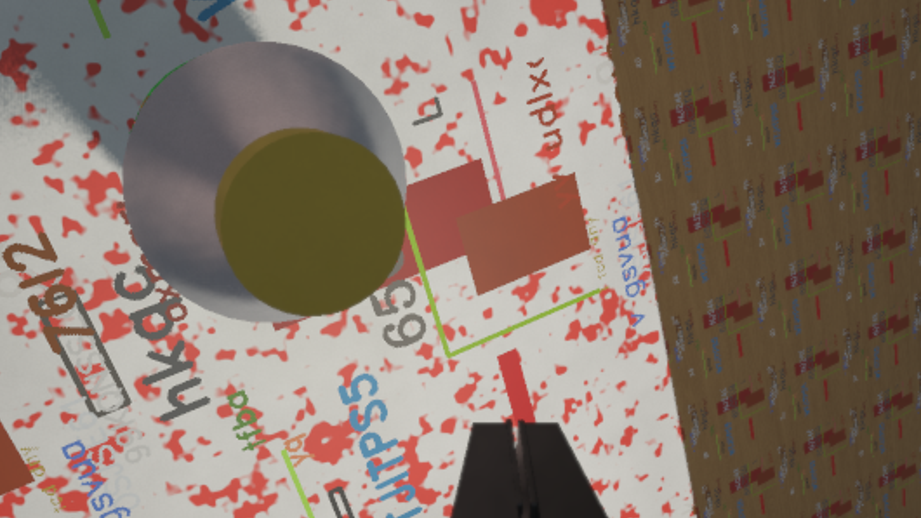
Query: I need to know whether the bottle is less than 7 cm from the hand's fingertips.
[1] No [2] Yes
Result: 2
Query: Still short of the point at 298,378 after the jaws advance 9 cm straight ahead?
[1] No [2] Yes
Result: 2
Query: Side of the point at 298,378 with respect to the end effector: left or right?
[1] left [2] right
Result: 1
